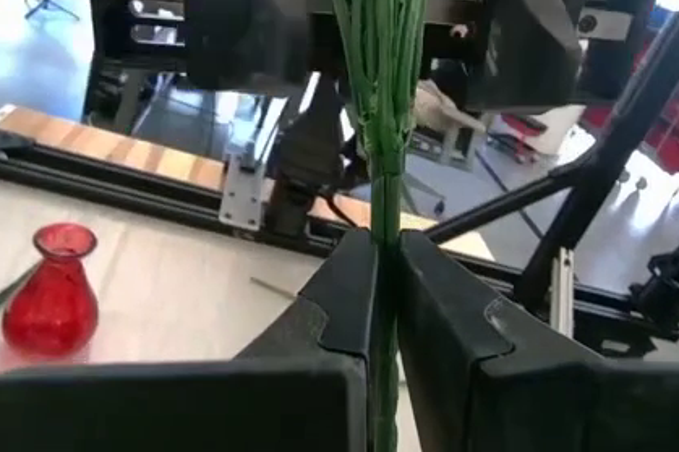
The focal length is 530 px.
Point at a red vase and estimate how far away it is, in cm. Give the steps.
Pixel: (49, 323)
Edge pixels: (29, 280), (96, 306)
Apparent span = √((96 − 29)² + (306 − 280)²) = 72 px
Physical span ≈ 5.3 cm
Distance from the camera = focal length × physical span ÷ apparent span = 530 × 5.3 ÷ 72 = 39.0 cm
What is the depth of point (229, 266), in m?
0.60
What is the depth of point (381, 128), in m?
0.10
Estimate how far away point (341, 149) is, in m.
0.61
